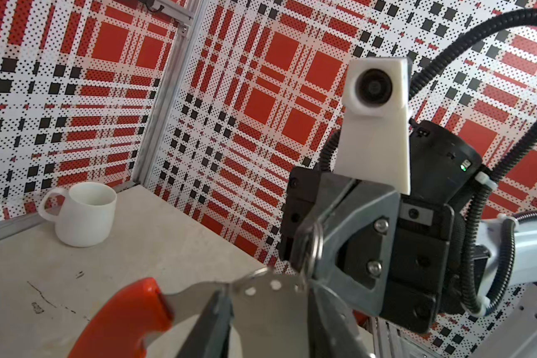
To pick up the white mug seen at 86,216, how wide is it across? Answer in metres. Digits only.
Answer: 0.144
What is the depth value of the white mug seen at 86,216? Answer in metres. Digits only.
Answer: 0.513
